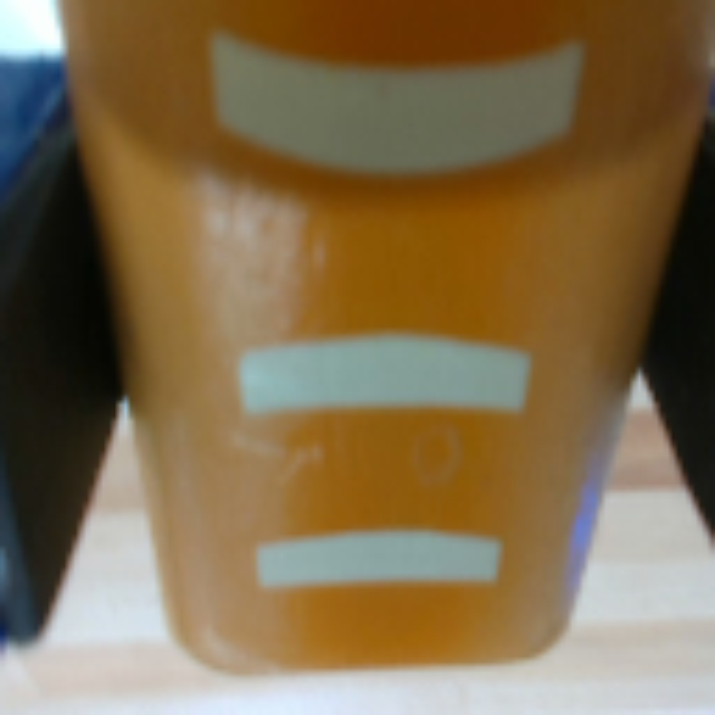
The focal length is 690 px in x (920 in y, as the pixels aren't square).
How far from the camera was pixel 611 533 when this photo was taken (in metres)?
0.290

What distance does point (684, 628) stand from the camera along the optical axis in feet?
1.086

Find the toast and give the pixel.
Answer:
(377, 365)

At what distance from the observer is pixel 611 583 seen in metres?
0.309

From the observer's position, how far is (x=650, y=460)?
0.874 feet

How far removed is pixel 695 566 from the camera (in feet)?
0.984
